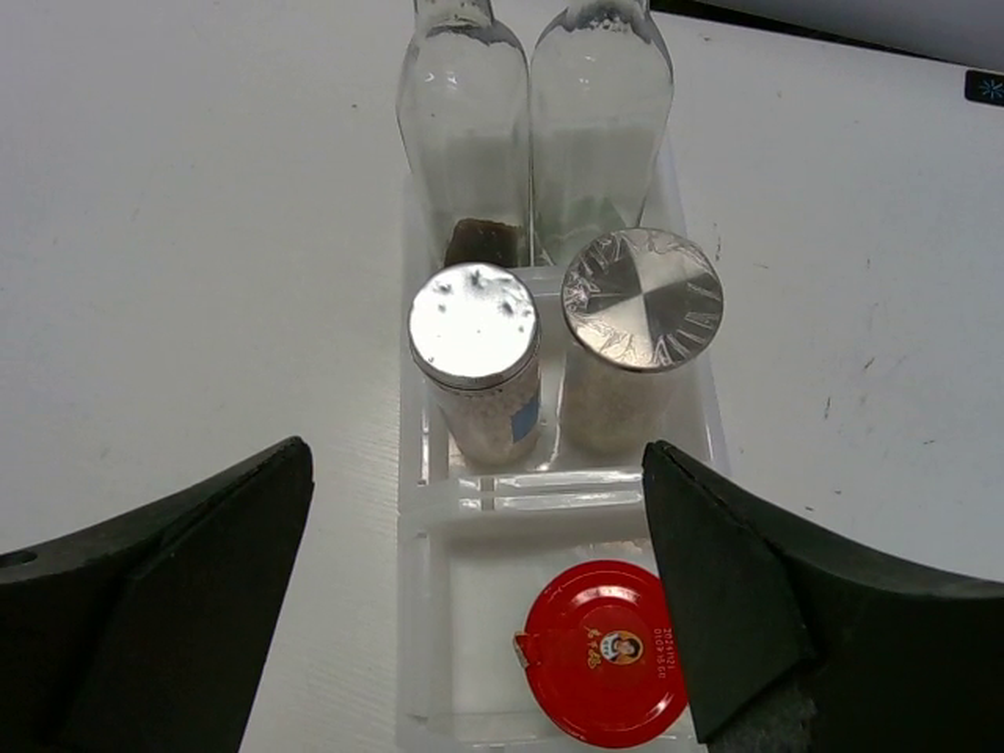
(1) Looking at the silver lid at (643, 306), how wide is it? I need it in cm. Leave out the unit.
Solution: 6.8
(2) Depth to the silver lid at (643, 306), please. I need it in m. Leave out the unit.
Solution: 0.260
